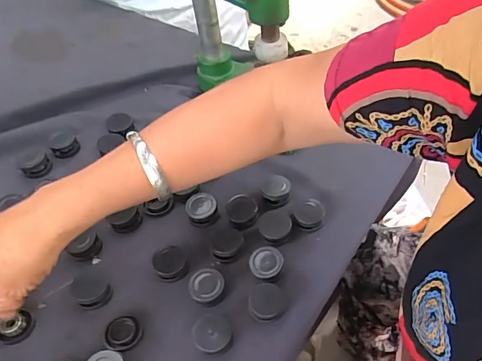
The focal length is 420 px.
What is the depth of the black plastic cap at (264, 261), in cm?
41.1
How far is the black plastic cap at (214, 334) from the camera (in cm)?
37.4
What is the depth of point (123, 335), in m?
0.370
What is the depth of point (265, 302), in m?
0.380
